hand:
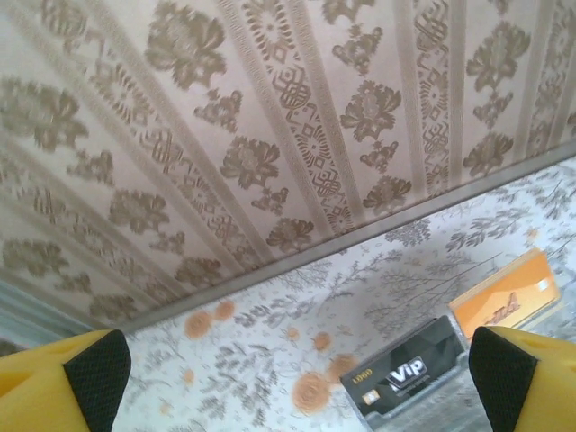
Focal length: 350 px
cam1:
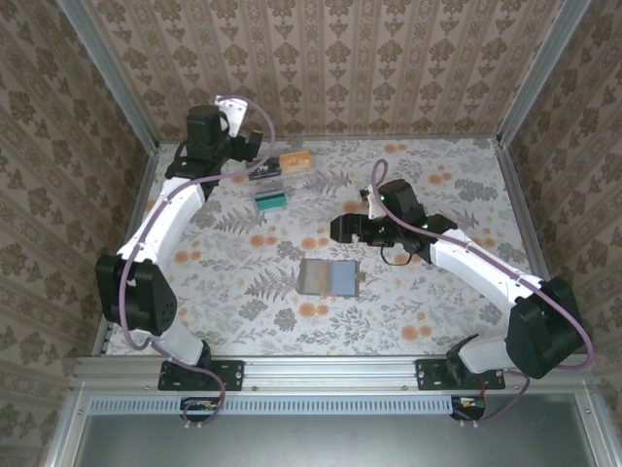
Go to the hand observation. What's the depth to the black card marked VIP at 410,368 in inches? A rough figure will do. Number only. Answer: 10
